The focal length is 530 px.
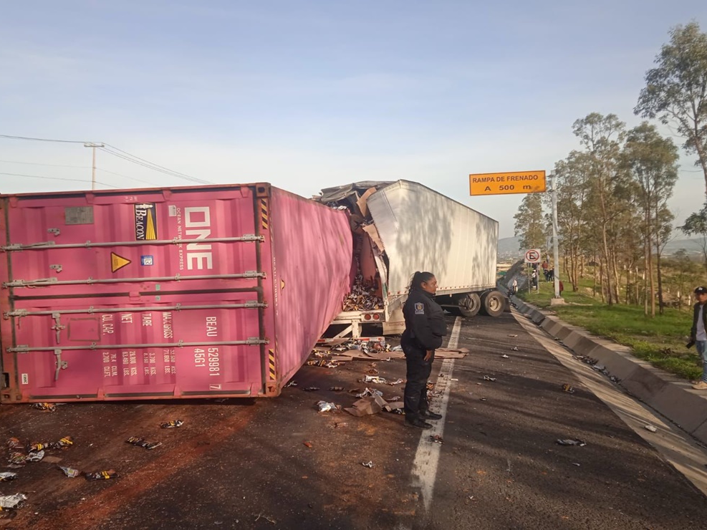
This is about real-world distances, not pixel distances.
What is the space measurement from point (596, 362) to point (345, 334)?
523cm

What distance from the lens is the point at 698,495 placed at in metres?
4.23

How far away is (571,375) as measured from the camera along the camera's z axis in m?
8.99

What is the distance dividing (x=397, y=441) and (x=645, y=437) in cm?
278

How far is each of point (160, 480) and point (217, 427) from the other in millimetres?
1401

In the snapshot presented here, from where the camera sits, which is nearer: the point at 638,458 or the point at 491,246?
the point at 638,458

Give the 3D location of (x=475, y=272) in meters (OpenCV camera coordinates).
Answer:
(4.13, 0.25, 17.66)

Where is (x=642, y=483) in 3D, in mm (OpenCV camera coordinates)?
(2455, 1850, 4416)

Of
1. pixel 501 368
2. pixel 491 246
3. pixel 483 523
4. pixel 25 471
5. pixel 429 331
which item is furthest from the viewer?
pixel 491 246

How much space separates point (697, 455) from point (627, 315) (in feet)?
43.3

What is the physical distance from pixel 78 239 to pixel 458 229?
11.3m

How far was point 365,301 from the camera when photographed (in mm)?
11559

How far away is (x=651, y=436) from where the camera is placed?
19.1 feet

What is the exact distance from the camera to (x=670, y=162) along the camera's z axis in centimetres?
1945

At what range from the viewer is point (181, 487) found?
4.24m

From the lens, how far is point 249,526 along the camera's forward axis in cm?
357

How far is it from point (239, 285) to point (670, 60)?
1638cm

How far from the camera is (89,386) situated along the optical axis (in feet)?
20.8

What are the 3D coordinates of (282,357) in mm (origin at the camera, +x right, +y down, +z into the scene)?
(-877, 1141, 6541)

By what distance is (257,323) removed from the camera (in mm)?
6229

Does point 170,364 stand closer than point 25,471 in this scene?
No

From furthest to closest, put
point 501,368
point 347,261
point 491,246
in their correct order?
point 491,246 > point 347,261 > point 501,368
